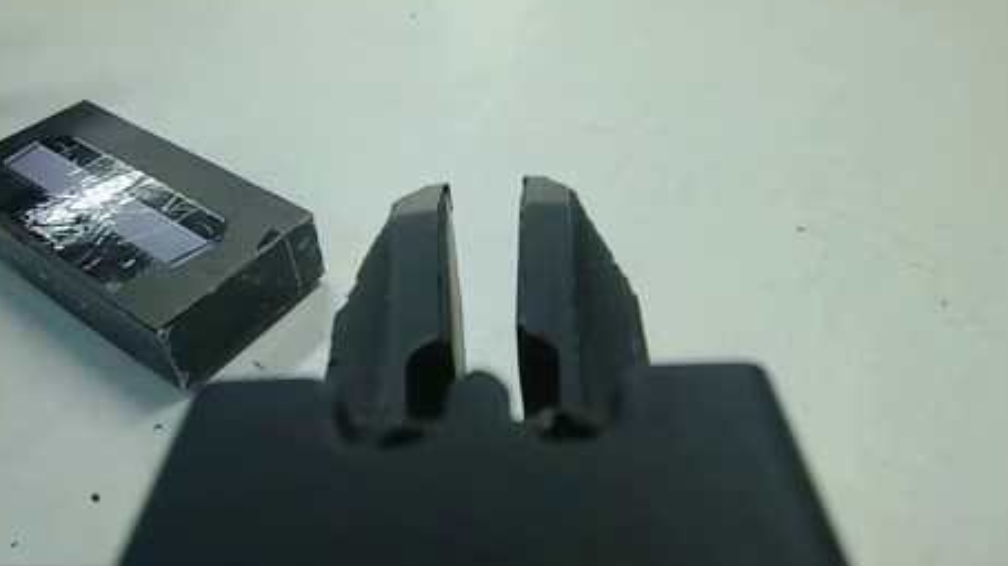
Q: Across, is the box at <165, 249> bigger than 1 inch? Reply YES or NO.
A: YES
